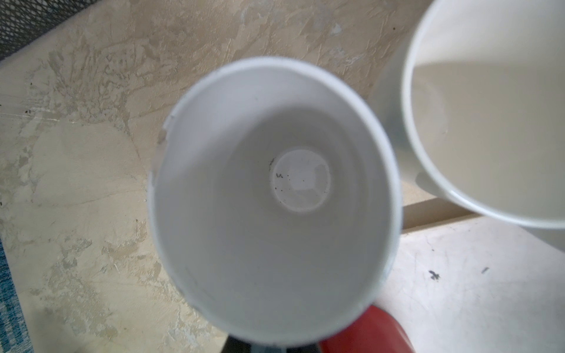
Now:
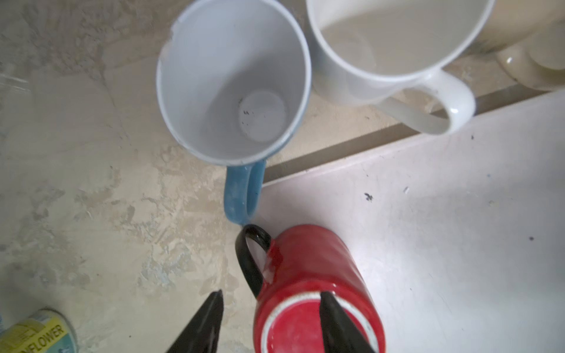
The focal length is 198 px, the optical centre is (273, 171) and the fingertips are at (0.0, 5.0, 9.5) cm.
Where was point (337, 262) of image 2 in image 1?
out of view
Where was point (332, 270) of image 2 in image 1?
out of view
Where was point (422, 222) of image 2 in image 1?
[507, 311]
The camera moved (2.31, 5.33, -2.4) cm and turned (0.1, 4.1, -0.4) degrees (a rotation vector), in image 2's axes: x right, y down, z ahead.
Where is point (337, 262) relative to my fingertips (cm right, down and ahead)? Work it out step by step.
Match in image 1: out of view, so can't triangulate
Depth by eye ~ 14.1 cm
Right of the camera ~ 4.6 cm
Down from the camera ~ 6.1 cm
Offset = (right, down, depth) - fingertips = (4.6, 6.1, 14.1) - (0.0, 5.0, 9.5) = (4.6, 1.1, 4.6) cm
Would closing now pinch that exact spot? no
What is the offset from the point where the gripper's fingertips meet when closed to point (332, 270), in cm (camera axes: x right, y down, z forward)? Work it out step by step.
Match in image 1: out of view, so can't triangulate
Depth by eye ~ 13.1 cm
Right of the camera ~ 4.0 cm
Down from the camera ~ 6.2 cm
Offset = (right, down, depth) - fingertips = (4.0, 6.2, 13.1) - (0.0, 5.0, 9.5) = (4.0, 1.2, 3.6) cm
Would closing now pinch that exact spot? no
